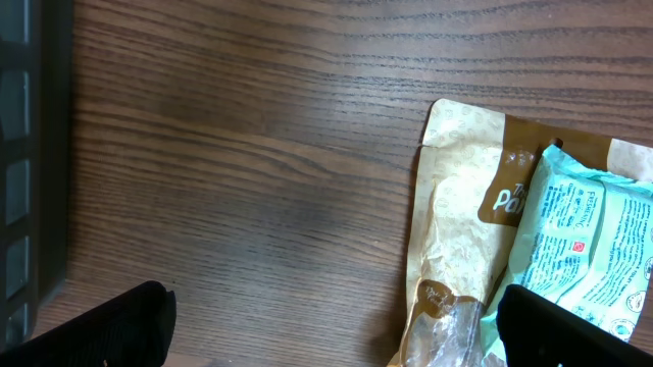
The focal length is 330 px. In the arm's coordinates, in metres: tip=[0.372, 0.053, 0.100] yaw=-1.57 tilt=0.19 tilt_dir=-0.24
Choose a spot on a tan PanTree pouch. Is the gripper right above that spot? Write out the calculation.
Tan PanTree pouch: pixel (484, 146)
Where the gripper would land: (317, 192)
Error right in the picture ≈ 0.095 m
Error up in the picture ≈ 0.030 m
Picture right, in the arm's axes = (cos(yaw), sin(yaw)) = (cos(-1.57), sin(-1.57)) = (0.001, -1.000)
Picture up, in the arm's axes = (-sin(yaw), cos(yaw)) = (1.000, 0.001)
Move = error right · picture right + error up · picture up = 0.095 · (0.001, -1.000) + 0.030 · (1.000, 0.001) = (0.030, -0.095) m
New position = tip + move = (0.372, 0.053) + (0.030, -0.095) = (0.402, -0.042) m
Length of the move = √(0.030² + (-0.095)²) = 0.100 m
Lined up (within 0.02 m)? 0.100 ≥ 0.02, so no
